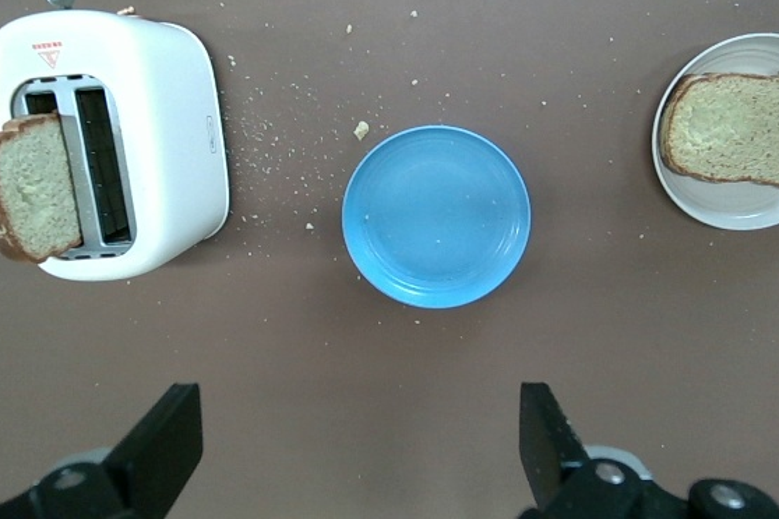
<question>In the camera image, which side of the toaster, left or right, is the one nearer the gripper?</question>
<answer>right</answer>
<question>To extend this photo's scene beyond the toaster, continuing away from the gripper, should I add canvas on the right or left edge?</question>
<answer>left</answer>
